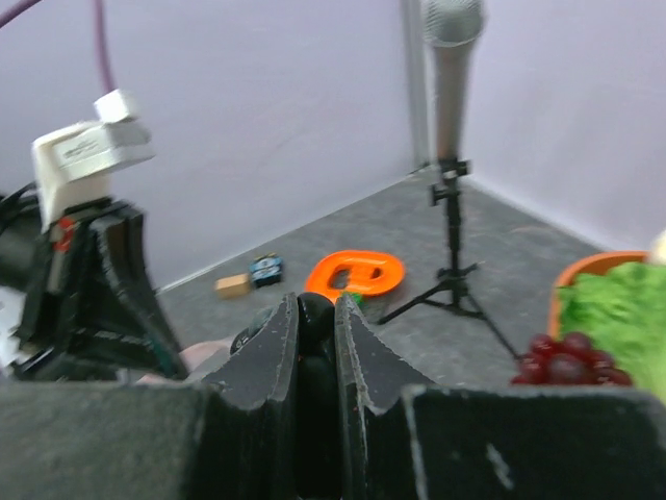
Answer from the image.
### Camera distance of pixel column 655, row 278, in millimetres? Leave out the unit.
338

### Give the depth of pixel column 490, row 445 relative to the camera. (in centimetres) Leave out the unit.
3.1

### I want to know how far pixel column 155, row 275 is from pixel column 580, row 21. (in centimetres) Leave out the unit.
80.8

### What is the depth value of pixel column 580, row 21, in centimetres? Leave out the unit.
60.6

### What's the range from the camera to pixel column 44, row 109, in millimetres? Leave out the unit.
660

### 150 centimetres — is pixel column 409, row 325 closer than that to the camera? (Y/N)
Y.

